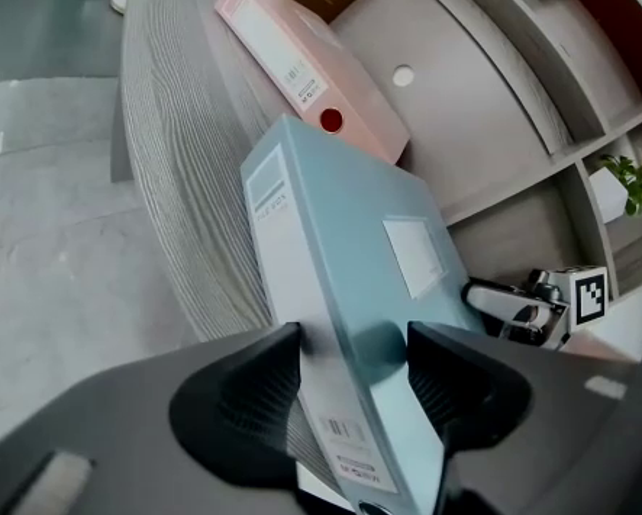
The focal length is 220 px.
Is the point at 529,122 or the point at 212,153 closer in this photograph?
the point at 212,153

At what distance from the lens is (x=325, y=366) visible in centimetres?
9.2

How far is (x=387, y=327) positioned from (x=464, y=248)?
1.388 feet

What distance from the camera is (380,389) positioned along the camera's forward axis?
85 mm

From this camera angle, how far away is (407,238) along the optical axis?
0.158 metres

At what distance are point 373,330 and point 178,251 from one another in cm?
10.5

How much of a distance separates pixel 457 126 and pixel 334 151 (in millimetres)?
389

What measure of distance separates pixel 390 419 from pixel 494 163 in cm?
45.6

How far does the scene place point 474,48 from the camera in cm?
23.8

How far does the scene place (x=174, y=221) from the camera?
4.39 inches

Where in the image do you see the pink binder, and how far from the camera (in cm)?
(313,71), 18.3 cm

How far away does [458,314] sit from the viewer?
18.7 centimetres

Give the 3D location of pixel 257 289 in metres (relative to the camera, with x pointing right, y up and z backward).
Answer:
(-0.039, -0.020, -0.134)

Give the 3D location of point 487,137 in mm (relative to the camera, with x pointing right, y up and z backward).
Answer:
(316, 223, -304)

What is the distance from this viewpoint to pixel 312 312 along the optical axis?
0.312 ft

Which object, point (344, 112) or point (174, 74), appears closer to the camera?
point (174, 74)

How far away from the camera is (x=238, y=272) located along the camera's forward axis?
0.130 metres

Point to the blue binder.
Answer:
(349, 247)

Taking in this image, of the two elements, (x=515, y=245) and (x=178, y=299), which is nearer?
(x=178, y=299)
